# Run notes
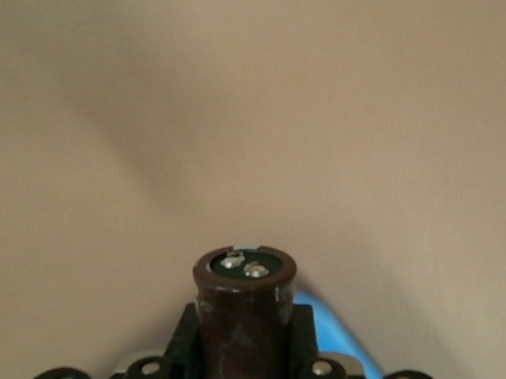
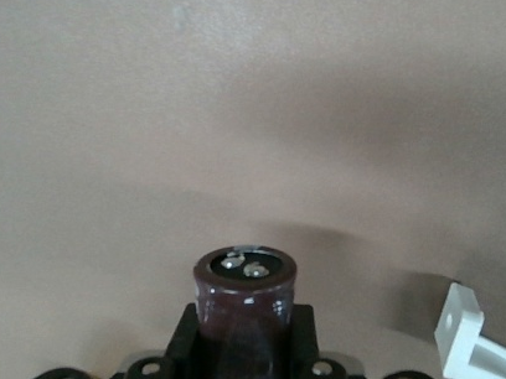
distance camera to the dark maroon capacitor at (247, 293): 13.0 cm
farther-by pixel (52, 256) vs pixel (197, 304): 7.3 cm
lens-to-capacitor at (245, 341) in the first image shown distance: 13.5 cm
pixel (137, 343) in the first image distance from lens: 31.0 cm
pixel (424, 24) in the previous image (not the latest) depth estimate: 26.7 cm
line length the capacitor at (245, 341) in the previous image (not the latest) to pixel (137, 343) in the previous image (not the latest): 19.6 cm
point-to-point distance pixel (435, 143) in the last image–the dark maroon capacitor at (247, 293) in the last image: 9.0 cm
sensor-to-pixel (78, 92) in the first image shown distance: 27.6 cm
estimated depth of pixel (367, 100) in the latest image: 17.1 cm
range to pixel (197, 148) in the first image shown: 28.3 cm
